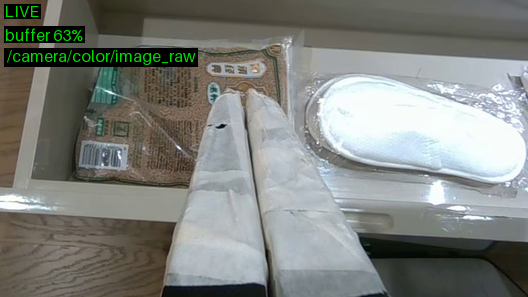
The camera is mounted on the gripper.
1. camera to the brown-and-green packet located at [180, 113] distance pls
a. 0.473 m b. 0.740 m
a. 0.473 m
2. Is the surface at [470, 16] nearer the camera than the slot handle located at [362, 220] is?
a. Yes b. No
b. No
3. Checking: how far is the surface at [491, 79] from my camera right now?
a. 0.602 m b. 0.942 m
a. 0.602 m
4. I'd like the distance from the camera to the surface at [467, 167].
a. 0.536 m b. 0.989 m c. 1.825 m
a. 0.536 m
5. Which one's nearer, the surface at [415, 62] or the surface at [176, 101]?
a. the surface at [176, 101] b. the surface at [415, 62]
a. the surface at [176, 101]
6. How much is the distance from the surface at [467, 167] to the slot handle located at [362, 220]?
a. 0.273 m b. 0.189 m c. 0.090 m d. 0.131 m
a. 0.273 m
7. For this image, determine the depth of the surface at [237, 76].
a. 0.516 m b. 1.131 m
a. 0.516 m
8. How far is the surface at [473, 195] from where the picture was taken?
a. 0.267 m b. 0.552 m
b. 0.552 m
